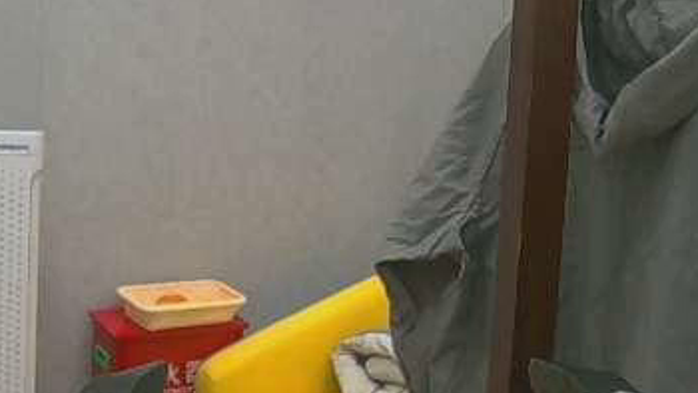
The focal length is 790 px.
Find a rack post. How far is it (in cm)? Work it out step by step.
Position in the image: (543, 224)
Endpoints: (512, 71), (573, 75)
Apparent size = √((573 - 512)² + (75 - 71)²) = 61 px
Real size ≈ 4.5 cm
Distance from the camera = focal length × real size / apparent size = 790 × 4.5 / 61 = 58.3 cm
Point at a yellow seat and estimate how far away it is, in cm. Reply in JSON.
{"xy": [270, 390], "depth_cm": 193.5}
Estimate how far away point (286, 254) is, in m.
2.28
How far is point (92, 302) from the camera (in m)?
2.00
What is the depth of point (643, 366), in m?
0.57
